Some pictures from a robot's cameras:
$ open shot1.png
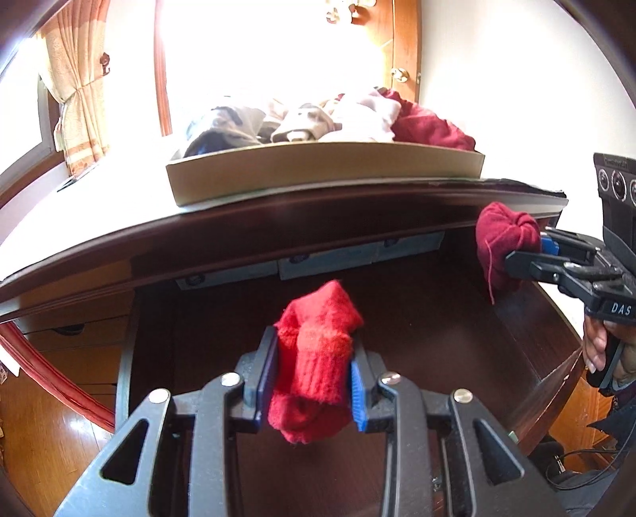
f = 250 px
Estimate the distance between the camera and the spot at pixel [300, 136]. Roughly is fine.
18 cm.

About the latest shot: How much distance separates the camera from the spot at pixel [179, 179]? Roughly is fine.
12 cm.

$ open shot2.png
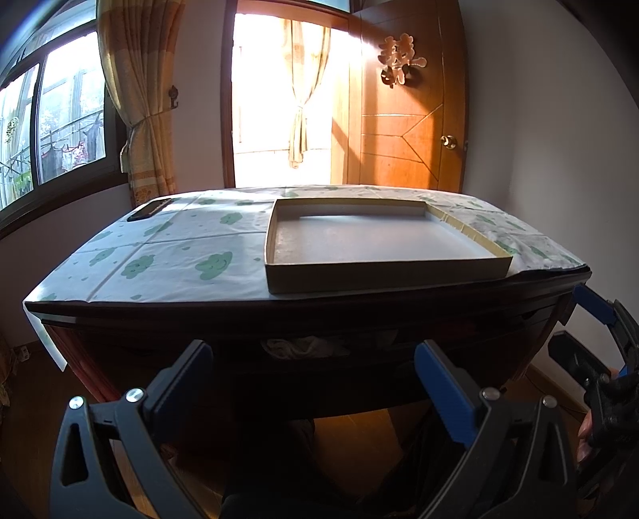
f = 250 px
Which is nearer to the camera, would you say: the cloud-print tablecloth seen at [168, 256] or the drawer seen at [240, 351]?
The drawer.

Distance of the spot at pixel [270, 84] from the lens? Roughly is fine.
206 cm.

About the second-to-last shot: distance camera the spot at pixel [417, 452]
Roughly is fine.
4 cm.

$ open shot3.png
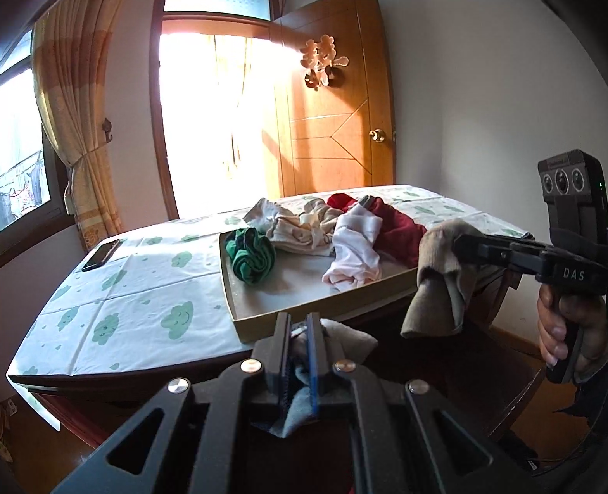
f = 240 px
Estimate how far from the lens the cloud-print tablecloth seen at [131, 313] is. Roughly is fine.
24 cm.

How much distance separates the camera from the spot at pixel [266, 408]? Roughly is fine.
6 cm.

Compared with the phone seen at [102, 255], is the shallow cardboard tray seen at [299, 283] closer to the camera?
Yep.

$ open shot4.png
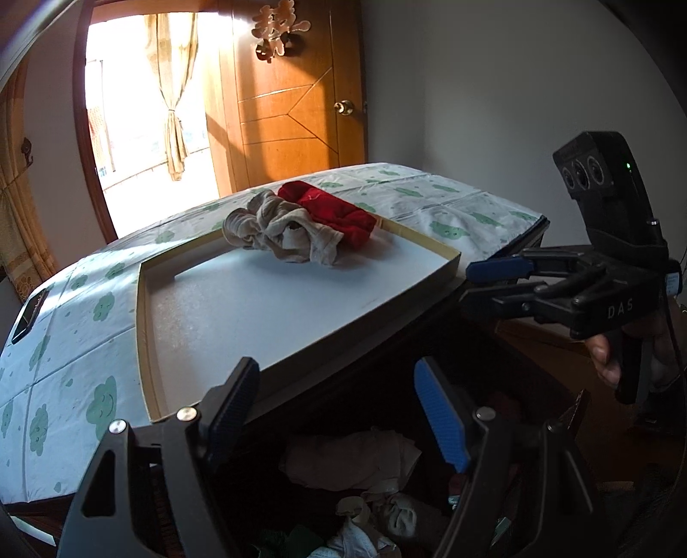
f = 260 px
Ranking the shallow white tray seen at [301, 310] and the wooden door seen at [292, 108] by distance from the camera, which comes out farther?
The wooden door.

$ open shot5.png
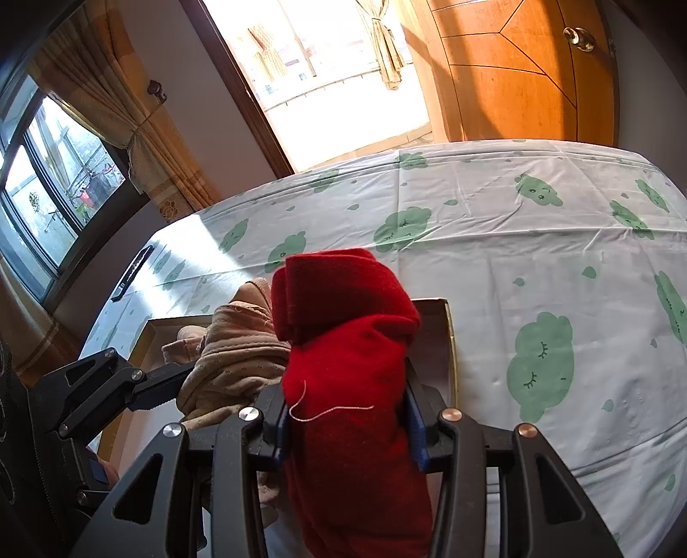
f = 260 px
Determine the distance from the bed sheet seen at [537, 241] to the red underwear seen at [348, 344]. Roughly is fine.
17 cm.

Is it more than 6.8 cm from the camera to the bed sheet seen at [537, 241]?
Yep.

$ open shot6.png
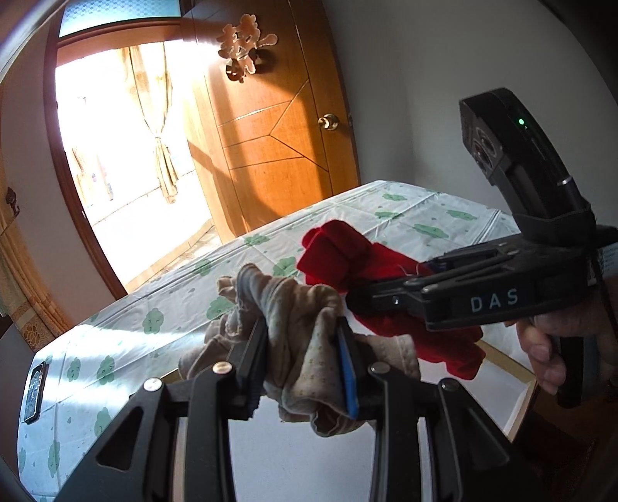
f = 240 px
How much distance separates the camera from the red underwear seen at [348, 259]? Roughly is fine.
13 cm.

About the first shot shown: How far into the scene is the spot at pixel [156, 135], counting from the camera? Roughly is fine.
80 cm.

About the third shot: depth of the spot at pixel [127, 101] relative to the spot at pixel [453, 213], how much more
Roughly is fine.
18 cm.

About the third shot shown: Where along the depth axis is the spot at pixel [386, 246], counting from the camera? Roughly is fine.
31 cm.

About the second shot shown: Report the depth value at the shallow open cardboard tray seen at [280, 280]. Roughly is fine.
20 cm.

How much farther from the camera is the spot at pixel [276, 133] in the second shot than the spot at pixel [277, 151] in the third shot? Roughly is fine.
100 cm.

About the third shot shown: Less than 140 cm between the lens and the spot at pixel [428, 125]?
Yep.

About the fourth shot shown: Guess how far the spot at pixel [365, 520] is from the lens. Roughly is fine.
17 cm.

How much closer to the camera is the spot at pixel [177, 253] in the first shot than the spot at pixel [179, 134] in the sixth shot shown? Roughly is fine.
193 cm.

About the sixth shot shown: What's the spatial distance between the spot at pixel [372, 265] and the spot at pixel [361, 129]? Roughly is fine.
78 cm.

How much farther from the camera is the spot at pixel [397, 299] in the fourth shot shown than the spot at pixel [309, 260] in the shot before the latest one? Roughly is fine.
8 cm.

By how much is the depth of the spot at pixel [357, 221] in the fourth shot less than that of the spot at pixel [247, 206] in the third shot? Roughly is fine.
36 cm.

